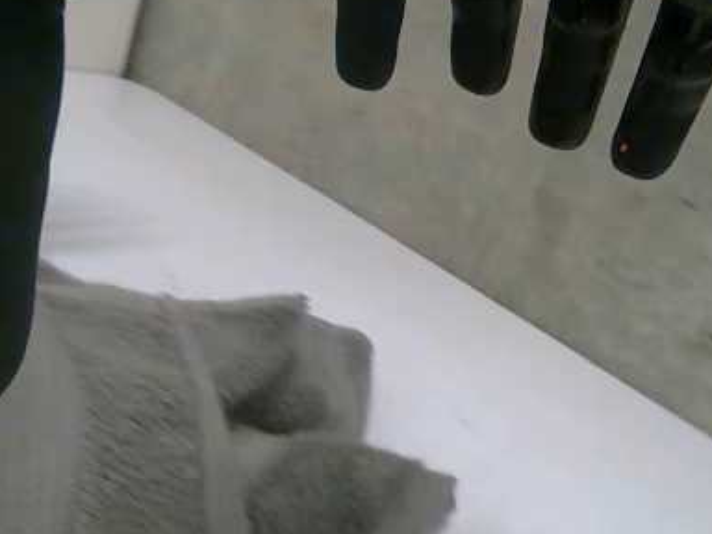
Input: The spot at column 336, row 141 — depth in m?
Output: 0.836 m
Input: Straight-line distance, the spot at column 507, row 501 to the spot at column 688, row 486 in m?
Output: 0.196 m
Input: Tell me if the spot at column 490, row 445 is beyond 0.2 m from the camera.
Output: yes
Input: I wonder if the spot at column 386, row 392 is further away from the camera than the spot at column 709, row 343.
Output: no
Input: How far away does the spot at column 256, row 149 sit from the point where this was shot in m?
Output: 0.898 m
